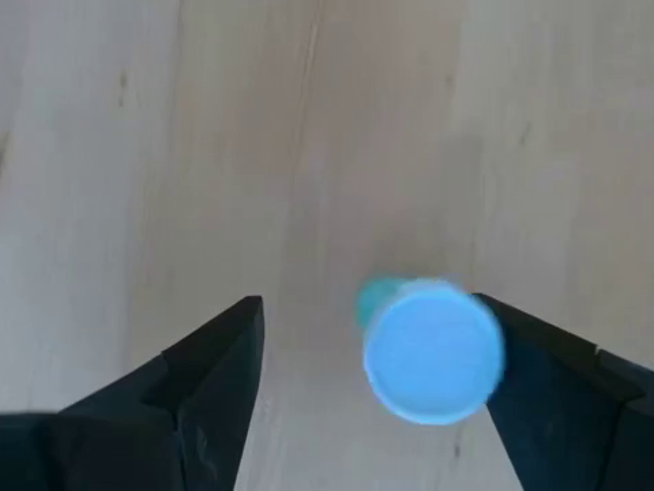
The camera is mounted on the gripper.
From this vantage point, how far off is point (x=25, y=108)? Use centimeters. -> 14.9 centimeters
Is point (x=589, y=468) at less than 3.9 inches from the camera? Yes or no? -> Yes
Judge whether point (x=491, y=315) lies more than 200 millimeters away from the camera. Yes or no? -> No
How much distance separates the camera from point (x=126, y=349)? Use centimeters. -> 14.8 centimeters
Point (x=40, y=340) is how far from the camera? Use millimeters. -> 148 millimeters
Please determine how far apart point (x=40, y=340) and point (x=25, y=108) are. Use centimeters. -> 7.9 centimeters
